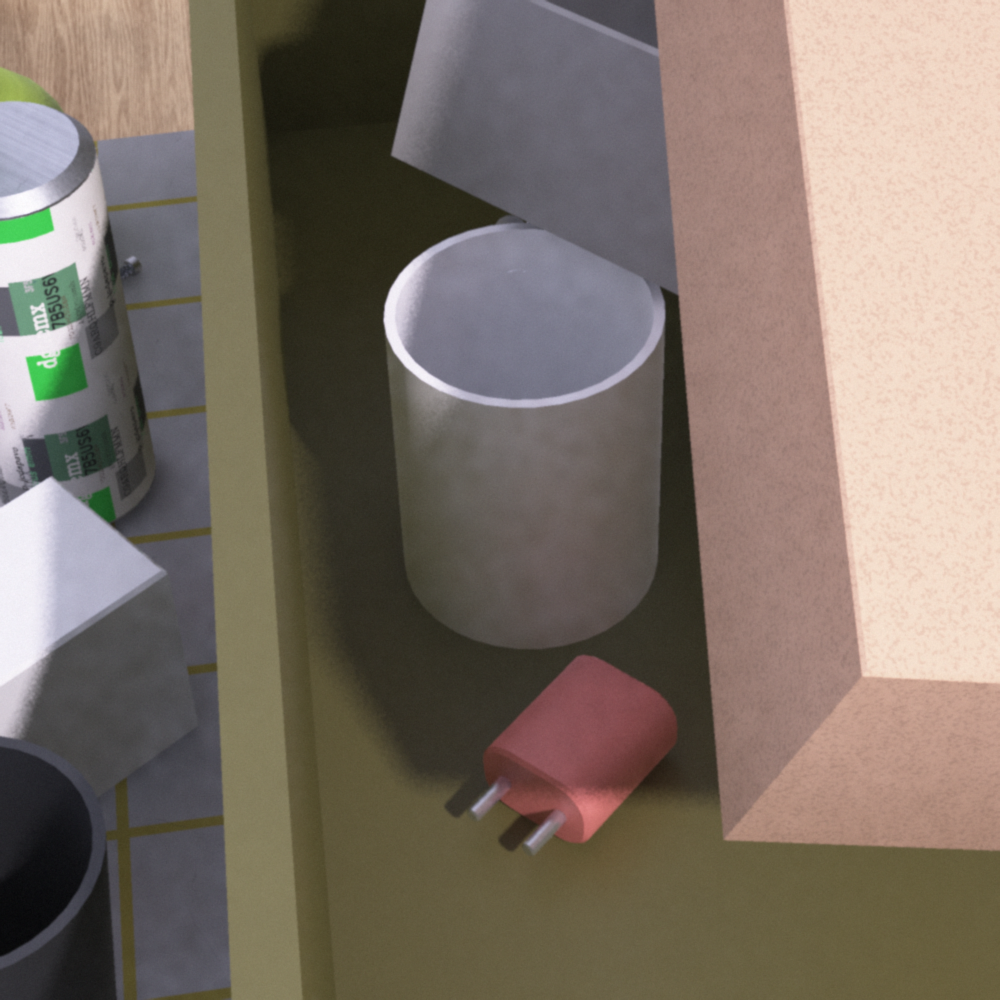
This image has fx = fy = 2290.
How far back from the lens is the mug at (526, 475)? Tell me briefly.
Answer:
I'd estimate 62.9 cm.
From where this photo was taken, how far away is the charger at (577, 751)? Tell me briefly.
Answer:
Somewhere near 62.2 cm.
Is the spot at pixel (151, 257) farther from the camera than the spot at pixel (336, 806), or is it the other way around? Tell me briefly.
Answer:
It would be the spot at pixel (151, 257).
